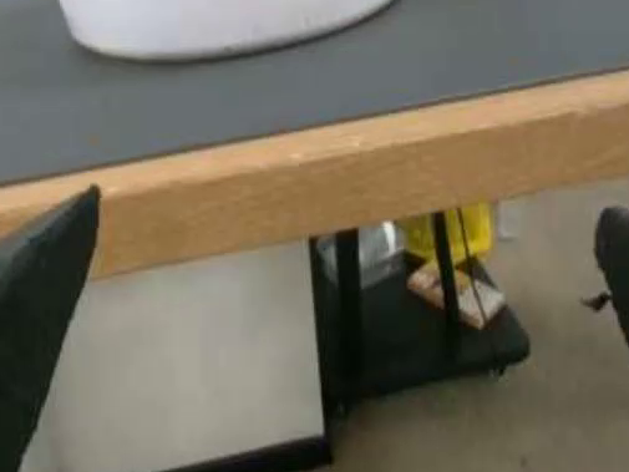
Of the spot at x=506, y=65 and the spot at x=599, y=356, the one farther from the camera is the spot at x=599, y=356.
The distance from the camera to the spot at x=125, y=97 exceeds that to the spot at x=391, y=173 by 4.5 cm.
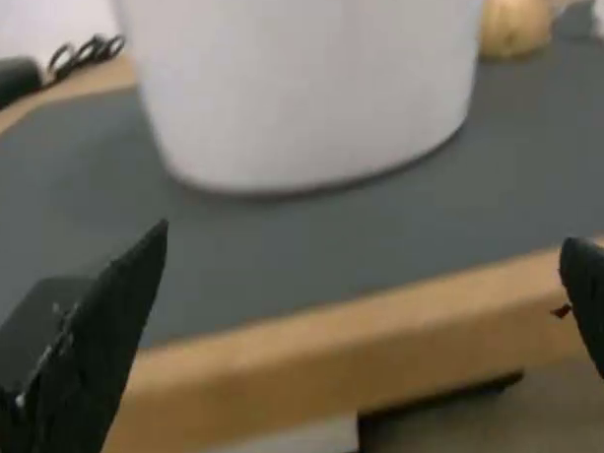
Of the spot at x=51, y=132 and the spot at x=276, y=406, the one farther from the camera is the spot at x=51, y=132.
The distance from the camera to the spot at x=489, y=80 exceeds that to the spot at x=34, y=400 by 26.7 cm.
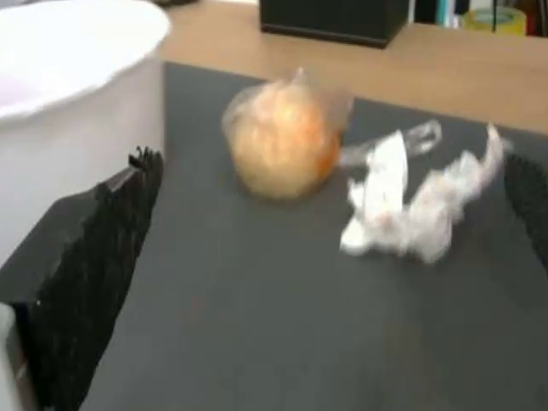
Of the spot at x=394, y=396 and the tissue at x=415, y=204, the one farther from the camera is the tissue at x=415, y=204.
The distance from the camera to the spot at x=251, y=60 exceeds that to the spot at x=248, y=160 by 22.5 cm.
